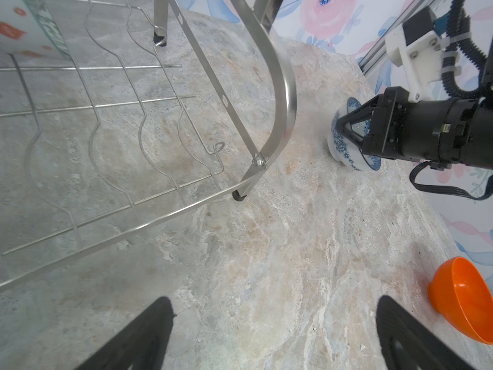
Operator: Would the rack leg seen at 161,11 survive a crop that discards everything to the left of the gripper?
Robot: no
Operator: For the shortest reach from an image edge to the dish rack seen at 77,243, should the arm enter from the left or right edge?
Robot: left
